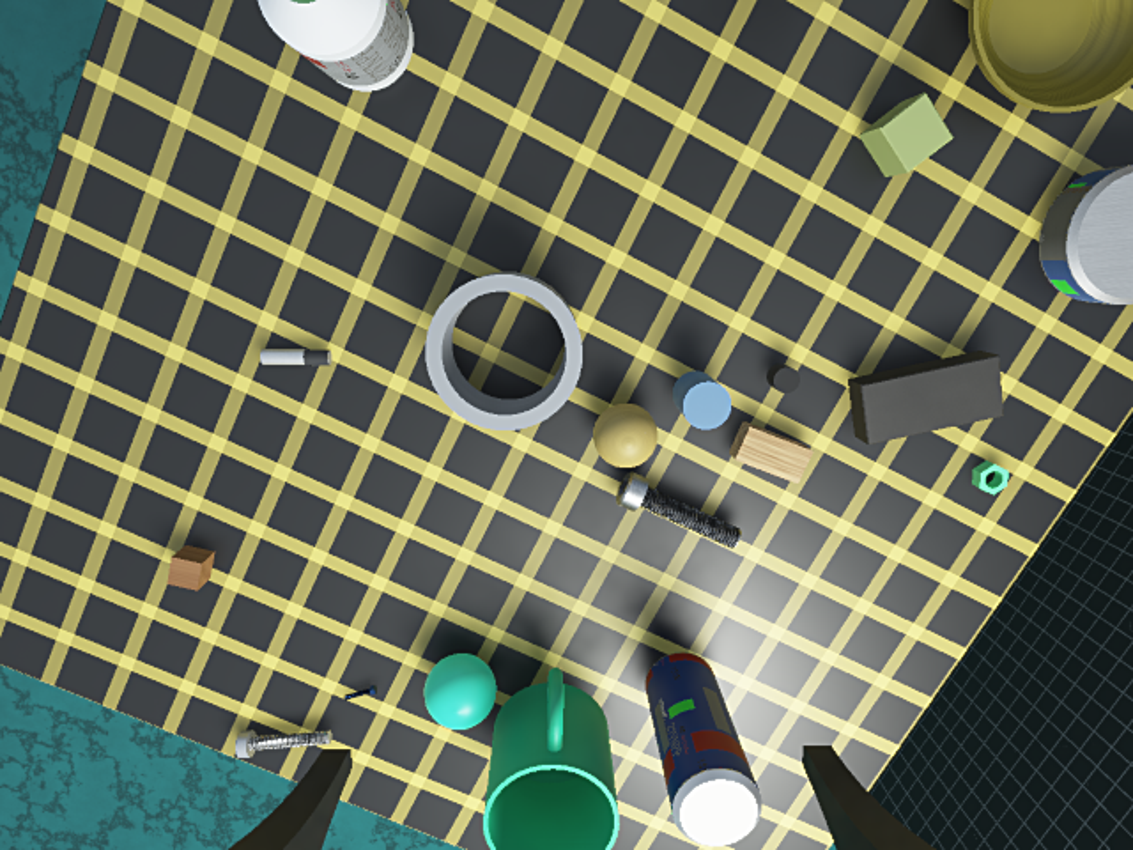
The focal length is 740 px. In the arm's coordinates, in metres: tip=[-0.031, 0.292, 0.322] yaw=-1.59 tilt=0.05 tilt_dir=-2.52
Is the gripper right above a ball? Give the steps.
Ball: at (625, 434)
Going straight down, the gripper lands at: (559, 421)
Gap right in the image ≈ 0.042 m
Gap up in the image ≈ 0.001 m
Image right, in the arm's axes = (cos(yaw), sin(yaw)) = (cos(-1.59), sin(-1.59)) = (-0.019, -1.000)
Image up, in the arm's axes = (-sin(yaw), cos(yaw)) = (1.000, -0.019)
Move = gap right × image right + gap up × image up = 0.042 × (-0.019, -1.000) + 0.001 × (1.000, -0.019) = (0.000, -0.042) m
New position = tip + move = (-0.031, 0.292) + (0.000, -0.042) = (-0.031, 0.250) m
Distance to move = √(0.000² + (-0.042)²) = 0.042 m
Lined up (within 0.02 m)? 0.042 ≥ 0.02, so no
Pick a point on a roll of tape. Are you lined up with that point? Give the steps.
Roll of tape: at (478, 401)
Going straight down, the gripper lands at: (559, 421)
Gap right in the image ≈ -0.052 m
Gap up in the image ≈ 0.021 m
Image right, in the arm's axes = (cos(yaw), sin(yaw)) = (cos(-1.59), sin(-1.59)) = (-0.019, -1.000)
Image up, in the arm's axes = (-sin(yaw), cos(yaw)) = (1.000, -0.019)
Move = gap right × image right + gap up × image up = -0.052 × (-0.019, -1.000) + 0.021 × (1.000, -0.019) = (0.022, 0.052) m
New position = tip + move = (-0.031, 0.292) + (0.022, 0.052) = (-0.009, 0.344) m
Distance to move = √(0.022² + 0.052²) = 0.056 m
Lined up (within 0.02 m)? 0.056 ≥ 0.02, so no
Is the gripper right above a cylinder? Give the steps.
Cylinder: at (701, 401)
Going straight down, the gripper lands at: (559, 421)
Gap right in the image ≈ 0.090 m
Gap up in the image ≈ 0.022 m
Image right, in the arm's axes = (cos(yaw), sin(yaw)) = (cos(-1.59), sin(-1.59)) = (-0.019, -1.000)
Image up, in the arm's axes = (-sin(yaw), cos(yaw)) = (1.000, -0.019)
Move = gap right × image right + gap up × image up = 0.090 × (-0.019, -1.000) + 0.022 × (1.000, -0.019) = (0.020, -0.090) m
New position = tip + move = (-0.031, 0.292) + (0.020, -0.090) = (-0.011, 0.202) m
Distance to move = √(0.020² + (-0.090)²) = 0.092 m
Lined up (within 0.02 m)? 0.092 ≥ 0.02, so no
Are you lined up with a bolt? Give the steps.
Bolt: at (675, 510)
Going straight down, the gripper lands at: (559, 421)
Gap right in the image ≈ 0.078 m
Gap up in the image ≈ -0.061 m
Image right, in the arm's axes = (cos(yaw), sin(yaw)) = (cos(-1.59), sin(-1.59)) = (-0.019, -1.000)
Image up, in the arm's axes = (-sin(yaw), cos(yaw)) = (1.000, -0.019)
Move = gap right × image right + gap up × image up = 0.078 × (-0.019, -1.000) + (-0.061) × (1.000, -0.019) = (-0.062, -0.077) m
New position = tip + move = (-0.031, 0.292) + (-0.062, -0.077) = (-0.093, 0.215) m
Distance to move = √((-0.062)² + (-0.077)²) = 0.099 m
Lined up (within 0.02 m)? 0.099 ≥ 0.02, so no
